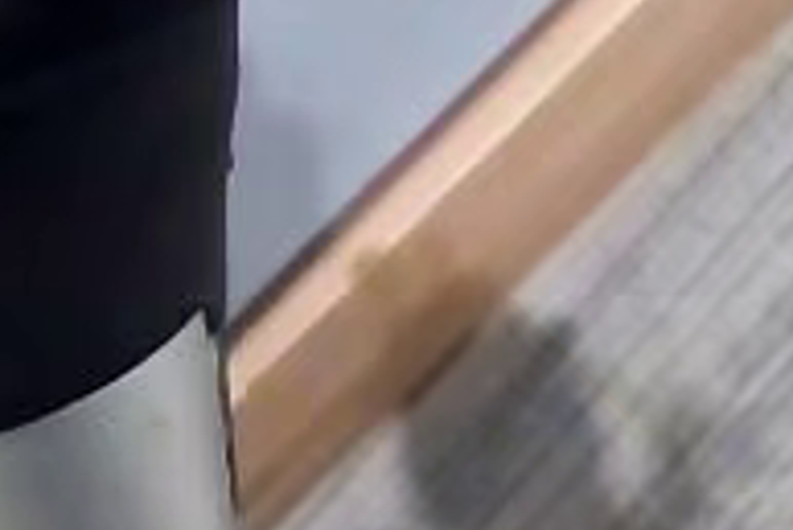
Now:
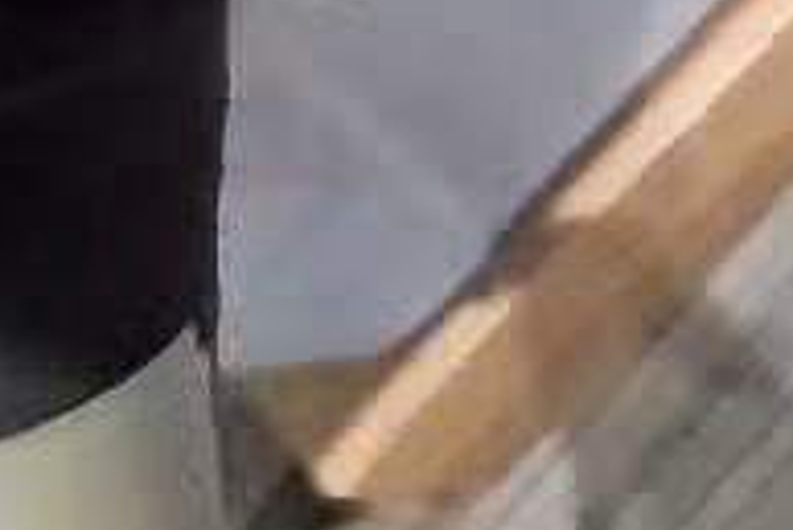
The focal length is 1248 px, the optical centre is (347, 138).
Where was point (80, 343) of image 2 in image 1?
on the gripper
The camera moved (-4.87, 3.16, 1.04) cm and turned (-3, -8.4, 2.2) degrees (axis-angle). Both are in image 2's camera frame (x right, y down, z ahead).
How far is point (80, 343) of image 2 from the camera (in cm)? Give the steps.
Match in image 1: it moves with the camera, so can't triangulate
Estimated depth: about 6.8 cm
